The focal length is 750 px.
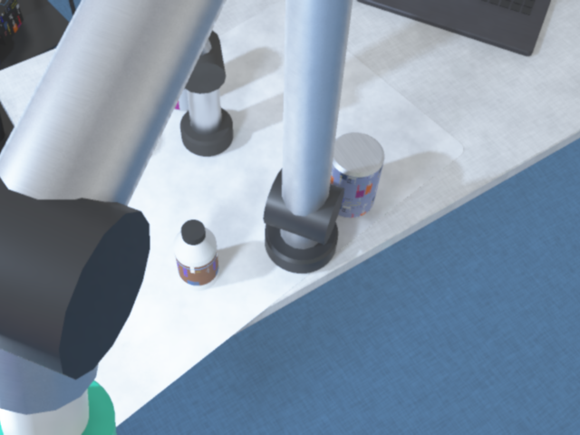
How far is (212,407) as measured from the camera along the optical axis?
1.863m

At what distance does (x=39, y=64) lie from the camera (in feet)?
3.958

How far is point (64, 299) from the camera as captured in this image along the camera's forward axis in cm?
28.7

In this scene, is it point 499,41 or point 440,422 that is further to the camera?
point 440,422

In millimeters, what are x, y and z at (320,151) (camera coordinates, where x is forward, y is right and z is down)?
(812, 33, -71)

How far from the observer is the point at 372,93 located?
120.0 centimetres

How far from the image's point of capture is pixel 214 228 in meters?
1.058

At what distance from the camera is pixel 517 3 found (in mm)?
1305

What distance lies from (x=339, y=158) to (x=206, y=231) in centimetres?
20.1

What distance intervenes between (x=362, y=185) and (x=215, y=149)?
0.238 m

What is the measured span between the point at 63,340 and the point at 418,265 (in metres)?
1.855

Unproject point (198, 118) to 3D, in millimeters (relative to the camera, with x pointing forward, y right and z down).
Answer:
(1070, -130, -141)

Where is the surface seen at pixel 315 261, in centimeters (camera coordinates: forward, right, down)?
(100.0, 3.4, 5.8)

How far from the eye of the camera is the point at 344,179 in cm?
99.6

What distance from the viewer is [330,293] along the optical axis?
2039 mm

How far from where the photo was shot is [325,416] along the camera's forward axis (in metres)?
1.861

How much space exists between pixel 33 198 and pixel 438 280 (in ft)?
6.058

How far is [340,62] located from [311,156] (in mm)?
143

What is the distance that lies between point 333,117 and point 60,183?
1.607 feet
